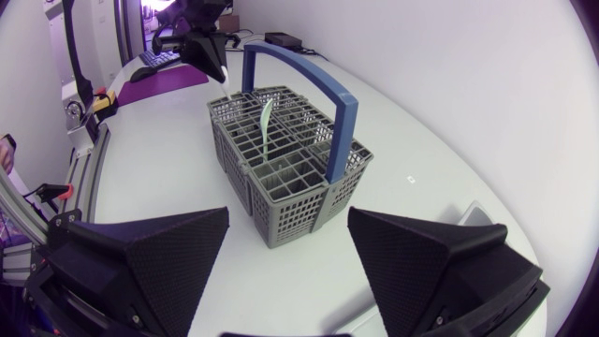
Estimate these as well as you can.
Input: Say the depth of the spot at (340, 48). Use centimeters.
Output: 83.4 centimeters
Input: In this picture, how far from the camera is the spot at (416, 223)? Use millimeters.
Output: 62 millimeters
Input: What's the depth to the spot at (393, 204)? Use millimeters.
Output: 348 millimeters
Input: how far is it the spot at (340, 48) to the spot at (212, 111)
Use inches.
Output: 29.8 inches
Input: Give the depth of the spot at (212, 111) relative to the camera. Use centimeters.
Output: 29.7 centimeters
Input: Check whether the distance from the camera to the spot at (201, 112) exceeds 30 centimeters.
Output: yes
